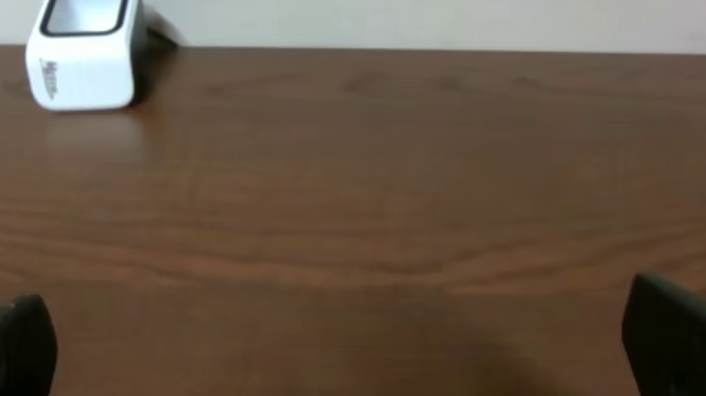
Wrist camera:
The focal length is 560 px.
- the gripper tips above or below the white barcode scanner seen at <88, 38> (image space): below
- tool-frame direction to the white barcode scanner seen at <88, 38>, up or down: down
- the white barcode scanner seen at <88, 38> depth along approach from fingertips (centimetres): 38.6
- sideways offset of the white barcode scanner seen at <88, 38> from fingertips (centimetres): 20.4 left
